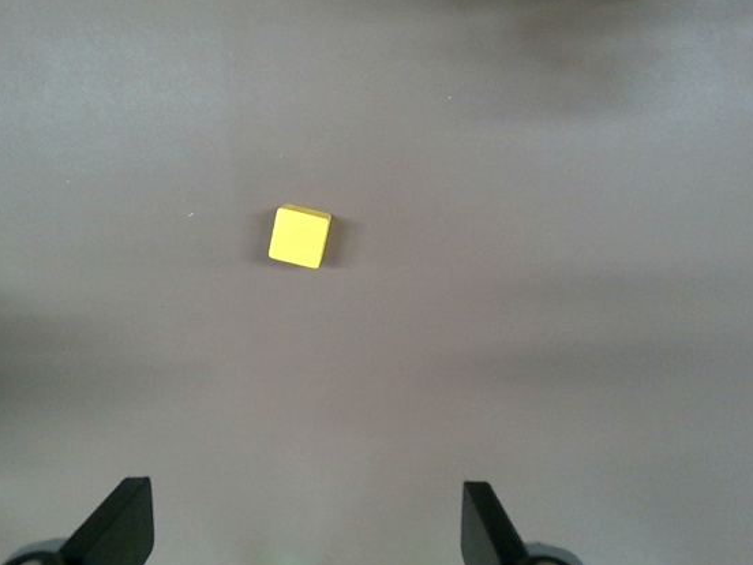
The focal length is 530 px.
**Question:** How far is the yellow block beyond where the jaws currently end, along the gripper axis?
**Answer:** 0.356 m.

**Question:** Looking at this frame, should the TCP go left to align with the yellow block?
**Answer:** Yes.

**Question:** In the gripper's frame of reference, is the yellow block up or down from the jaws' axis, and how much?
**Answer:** 0.083 m up.

